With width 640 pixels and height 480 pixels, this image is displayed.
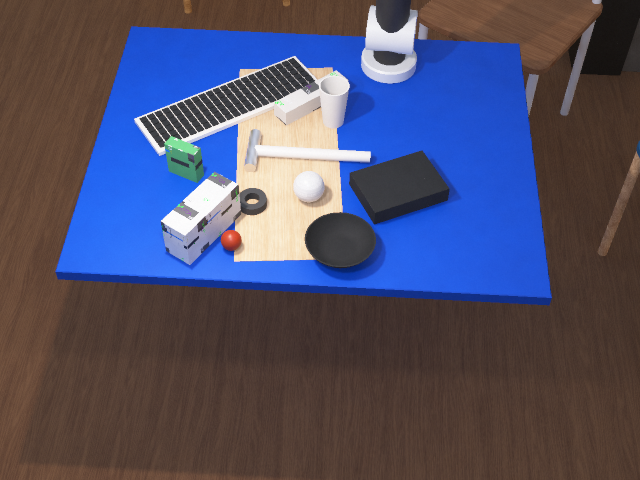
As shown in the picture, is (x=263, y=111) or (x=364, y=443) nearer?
(x=263, y=111)

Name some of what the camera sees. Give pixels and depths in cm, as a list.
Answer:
- cup [333,100]: 202.8 cm

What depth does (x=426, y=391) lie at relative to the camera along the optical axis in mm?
2451

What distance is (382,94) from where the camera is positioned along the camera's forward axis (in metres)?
2.184

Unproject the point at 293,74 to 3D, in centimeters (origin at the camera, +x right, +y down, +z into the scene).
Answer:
(-6.4, -39.9, 220.0)

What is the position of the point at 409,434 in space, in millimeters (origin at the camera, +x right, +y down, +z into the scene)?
(232, 505, 2369)

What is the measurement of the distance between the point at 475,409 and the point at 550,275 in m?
0.525

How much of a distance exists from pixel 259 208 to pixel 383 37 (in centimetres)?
53.1

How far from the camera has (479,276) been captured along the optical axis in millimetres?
1835

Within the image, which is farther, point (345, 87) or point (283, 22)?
point (283, 22)

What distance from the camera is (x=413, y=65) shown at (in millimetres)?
2204

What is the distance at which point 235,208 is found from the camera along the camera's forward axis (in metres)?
1.897

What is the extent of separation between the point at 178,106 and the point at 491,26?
108.5cm

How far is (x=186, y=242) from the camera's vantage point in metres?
1.790

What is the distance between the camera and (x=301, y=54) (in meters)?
2.277

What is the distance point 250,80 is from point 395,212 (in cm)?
53.4

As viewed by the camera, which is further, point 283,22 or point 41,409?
point 283,22

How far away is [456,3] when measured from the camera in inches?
110.10
